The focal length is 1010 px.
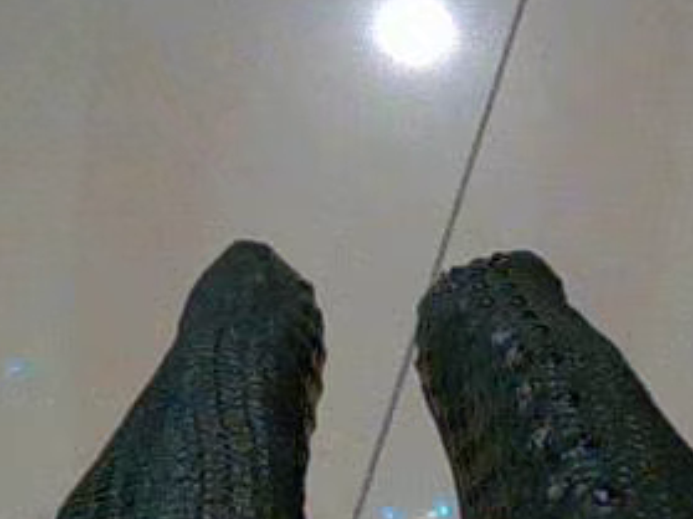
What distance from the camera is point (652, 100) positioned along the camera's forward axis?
0.659 metres

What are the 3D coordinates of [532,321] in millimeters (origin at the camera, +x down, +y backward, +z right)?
(5, -84, 15)

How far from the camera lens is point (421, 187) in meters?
0.673

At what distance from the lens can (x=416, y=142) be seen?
67.8cm

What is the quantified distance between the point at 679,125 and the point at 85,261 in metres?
0.413

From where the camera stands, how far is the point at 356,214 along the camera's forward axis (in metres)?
0.677

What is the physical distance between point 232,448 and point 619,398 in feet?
0.093

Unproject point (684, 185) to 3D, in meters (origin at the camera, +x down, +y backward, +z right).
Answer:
(-0.048, -0.646, 0.215)

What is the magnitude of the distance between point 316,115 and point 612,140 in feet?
0.649

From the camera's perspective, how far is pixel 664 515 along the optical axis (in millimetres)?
65

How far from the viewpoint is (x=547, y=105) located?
66.8 centimetres

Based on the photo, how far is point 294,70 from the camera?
2.302ft

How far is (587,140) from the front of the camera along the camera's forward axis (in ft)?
2.166

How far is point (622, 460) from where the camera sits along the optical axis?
68mm

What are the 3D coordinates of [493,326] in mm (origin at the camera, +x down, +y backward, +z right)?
(6, -85, 12)
